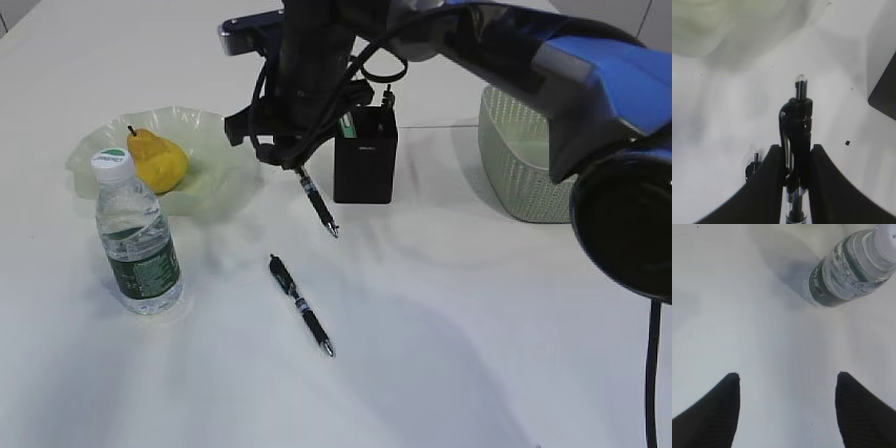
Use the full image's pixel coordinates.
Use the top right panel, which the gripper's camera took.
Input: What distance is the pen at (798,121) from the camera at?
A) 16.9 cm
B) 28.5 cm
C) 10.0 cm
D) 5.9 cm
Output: C)
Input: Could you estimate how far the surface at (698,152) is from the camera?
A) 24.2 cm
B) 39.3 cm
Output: A)
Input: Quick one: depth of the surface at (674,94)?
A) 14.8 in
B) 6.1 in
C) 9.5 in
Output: C)
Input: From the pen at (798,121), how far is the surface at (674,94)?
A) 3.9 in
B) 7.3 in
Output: B)
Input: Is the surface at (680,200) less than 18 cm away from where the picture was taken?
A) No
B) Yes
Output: A)
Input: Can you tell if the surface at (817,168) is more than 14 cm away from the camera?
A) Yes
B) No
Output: B)
